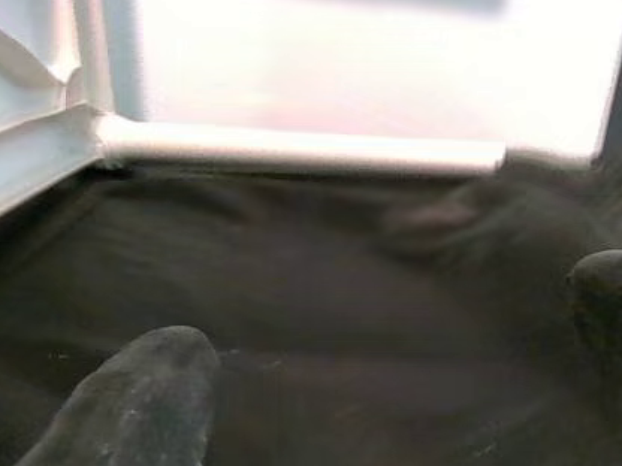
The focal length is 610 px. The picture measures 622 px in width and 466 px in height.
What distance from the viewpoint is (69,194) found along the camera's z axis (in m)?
0.436

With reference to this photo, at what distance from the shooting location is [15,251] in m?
0.338

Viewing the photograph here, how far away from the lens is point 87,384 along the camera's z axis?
0.252 feet

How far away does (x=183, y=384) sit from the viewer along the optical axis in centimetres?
8.1

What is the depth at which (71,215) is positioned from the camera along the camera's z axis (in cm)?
40.1

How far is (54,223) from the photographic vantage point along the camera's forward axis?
0.385 metres

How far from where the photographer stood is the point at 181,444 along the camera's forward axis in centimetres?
7.8
